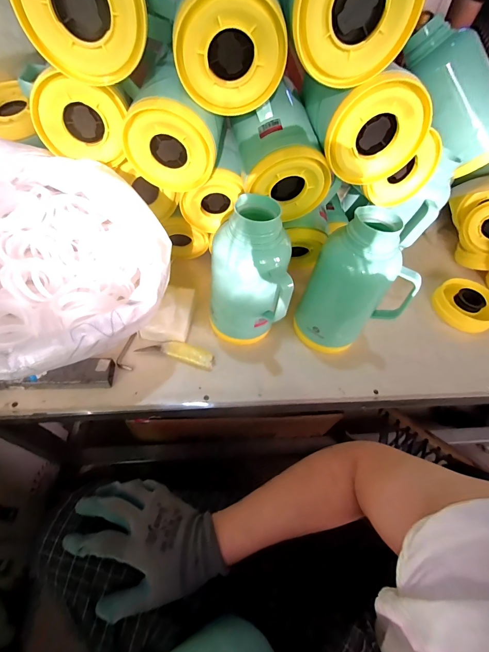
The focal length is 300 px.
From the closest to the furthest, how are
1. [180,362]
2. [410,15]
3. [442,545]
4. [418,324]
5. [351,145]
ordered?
[442,545], [410,15], [351,145], [180,362], [418,324]

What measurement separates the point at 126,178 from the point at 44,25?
0.688 ft

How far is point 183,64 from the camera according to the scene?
349 mm

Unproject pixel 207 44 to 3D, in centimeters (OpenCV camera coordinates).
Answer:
(-4.3, -32.5, 33.6)

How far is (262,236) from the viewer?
1.440 ft

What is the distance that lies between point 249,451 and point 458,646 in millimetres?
798

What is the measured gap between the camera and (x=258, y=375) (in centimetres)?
56.9

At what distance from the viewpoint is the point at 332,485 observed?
37.1 cm

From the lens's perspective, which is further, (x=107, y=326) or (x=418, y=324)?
(x=418, y=324)

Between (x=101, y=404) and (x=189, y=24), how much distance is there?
21.18 inches

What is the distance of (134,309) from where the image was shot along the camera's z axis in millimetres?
410

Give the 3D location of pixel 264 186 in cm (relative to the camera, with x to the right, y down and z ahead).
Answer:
(3.0, -21.6, 45.8)

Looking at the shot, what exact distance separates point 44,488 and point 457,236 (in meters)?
1.282

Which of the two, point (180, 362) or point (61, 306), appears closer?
point (61, 306)

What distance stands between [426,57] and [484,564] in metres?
0.766

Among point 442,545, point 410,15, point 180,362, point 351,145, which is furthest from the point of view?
point 180,362

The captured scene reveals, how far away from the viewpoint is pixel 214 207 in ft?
1.864

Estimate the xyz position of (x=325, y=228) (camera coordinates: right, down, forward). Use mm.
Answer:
(153, -186, 570)

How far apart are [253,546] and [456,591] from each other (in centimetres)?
23.7

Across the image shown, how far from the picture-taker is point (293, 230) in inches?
21.06

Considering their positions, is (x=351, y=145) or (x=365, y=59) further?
(x=351, y=145)

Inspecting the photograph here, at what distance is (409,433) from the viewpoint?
69.8 centimetres

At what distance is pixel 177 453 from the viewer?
2.922ft
